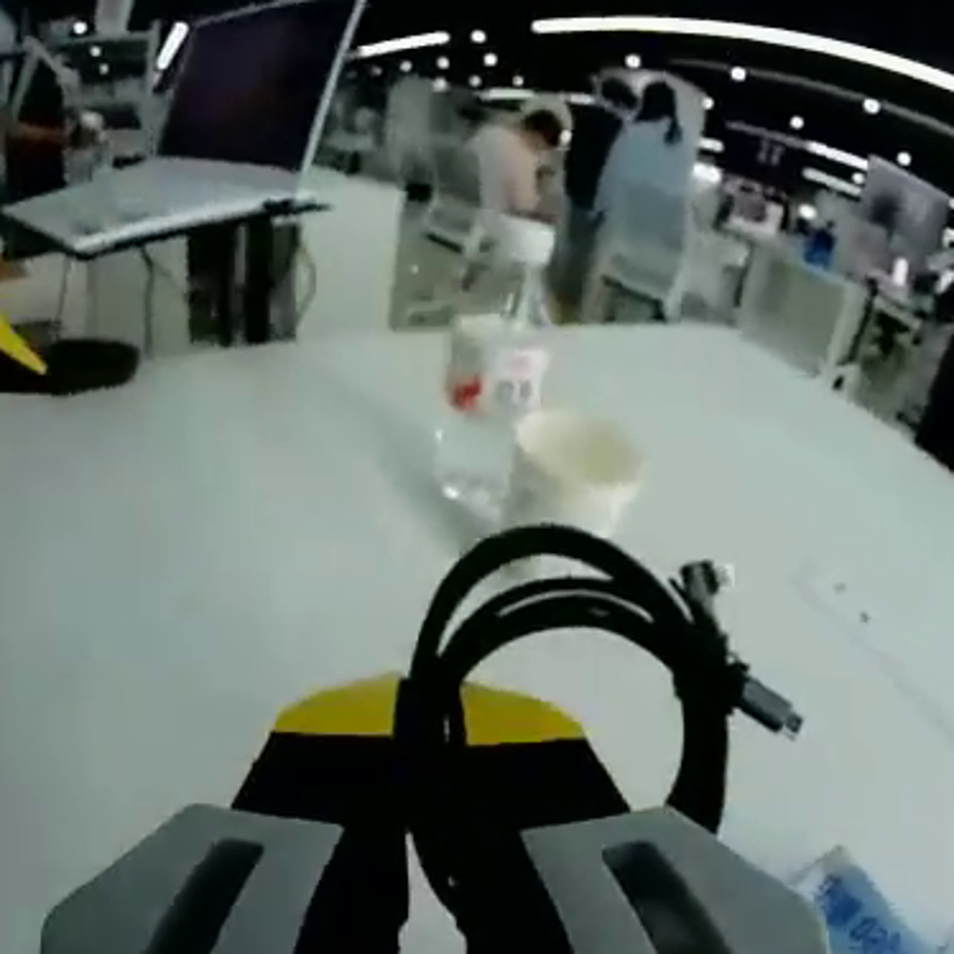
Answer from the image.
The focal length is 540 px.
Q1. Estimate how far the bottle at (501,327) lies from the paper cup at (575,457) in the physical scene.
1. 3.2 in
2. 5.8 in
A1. 1.

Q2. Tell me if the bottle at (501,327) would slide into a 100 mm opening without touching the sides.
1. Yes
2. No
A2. 1.

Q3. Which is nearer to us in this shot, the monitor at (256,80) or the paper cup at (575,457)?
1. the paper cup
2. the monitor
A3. 1.

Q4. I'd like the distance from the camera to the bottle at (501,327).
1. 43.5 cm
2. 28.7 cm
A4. 2.

